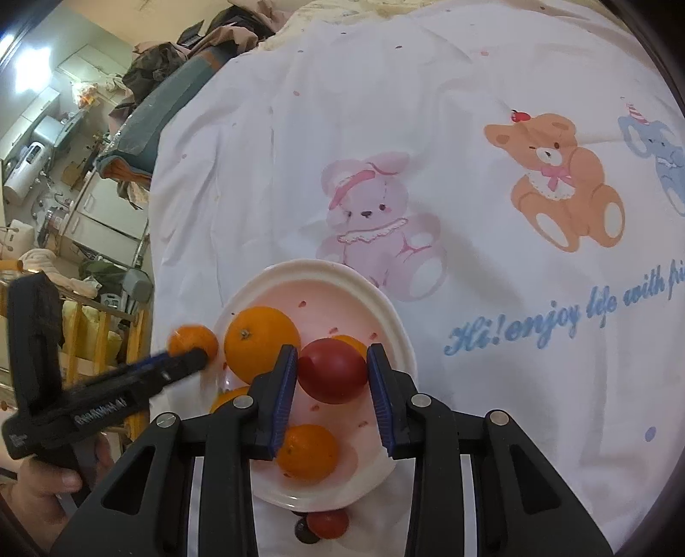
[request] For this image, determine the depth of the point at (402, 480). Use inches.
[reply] 5
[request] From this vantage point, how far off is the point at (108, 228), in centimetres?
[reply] 167
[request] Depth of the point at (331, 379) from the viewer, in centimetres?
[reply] 11
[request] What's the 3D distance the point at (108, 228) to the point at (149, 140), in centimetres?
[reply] 214
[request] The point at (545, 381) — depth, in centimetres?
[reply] 10
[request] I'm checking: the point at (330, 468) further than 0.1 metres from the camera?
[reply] Yep
